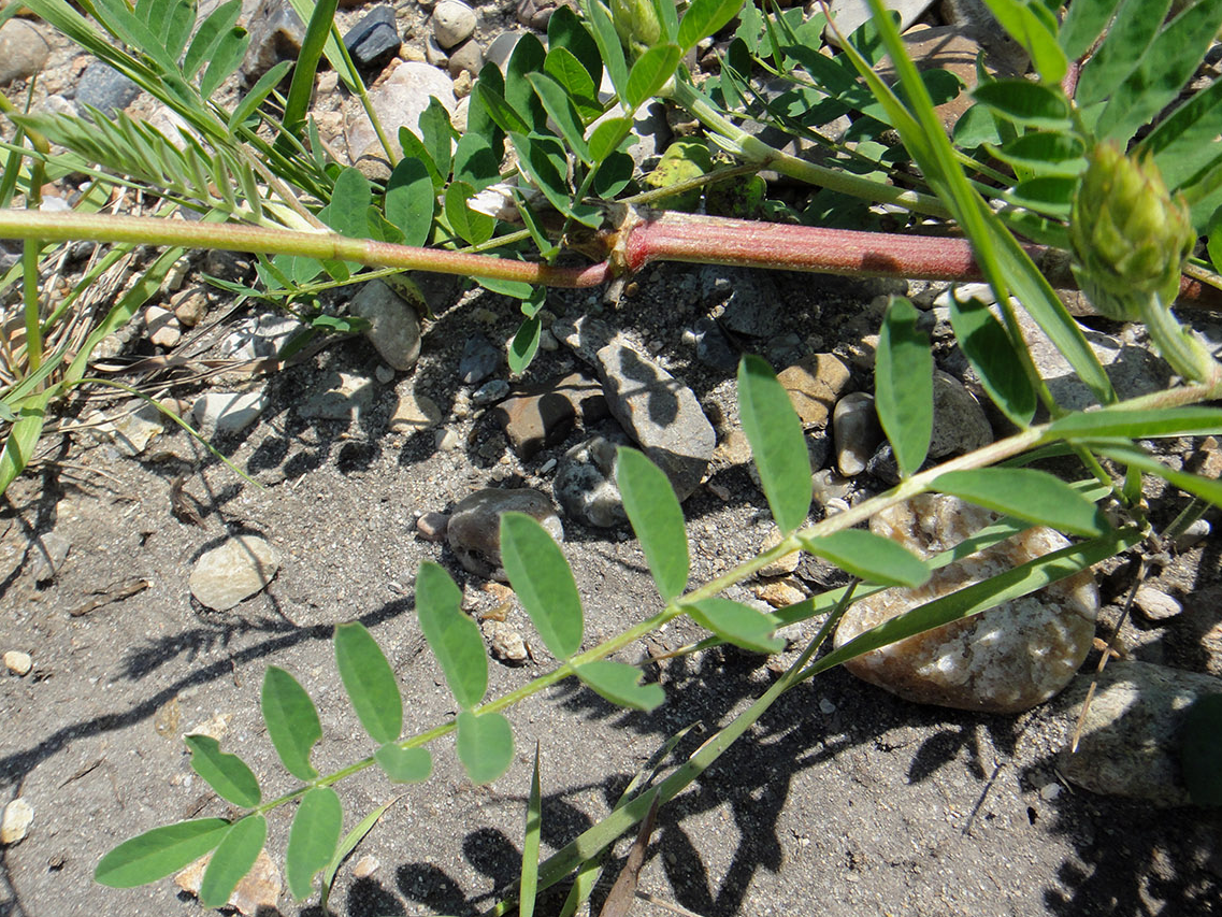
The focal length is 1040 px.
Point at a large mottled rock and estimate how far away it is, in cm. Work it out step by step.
Location: (979, 641)
Opposite edges: (874, 595), (1082, 660)
Span in the image = √((1082 - 874)² + (660 - 595)²) = 218 px
True span ≈ 3.4 cm
Distance from the camera = focal length · true span / span in the image = 1040 · 3.4 / 218 = 16.2 cm
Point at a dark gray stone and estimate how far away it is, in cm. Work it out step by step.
Location: (657, 414)
Opposite edges: (608, 344), (702, 480)
Span in the image = √((702 - 608)² + (480 - 344)²) = 165 px
True span ≈ 3.0 cm
Distance from the camera = focal length · true span / span in the image = 1040 · 3.0 / 165 = 18.9 cm
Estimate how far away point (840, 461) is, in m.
0.185
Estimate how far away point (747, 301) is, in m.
0.201
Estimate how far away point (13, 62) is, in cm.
27.0
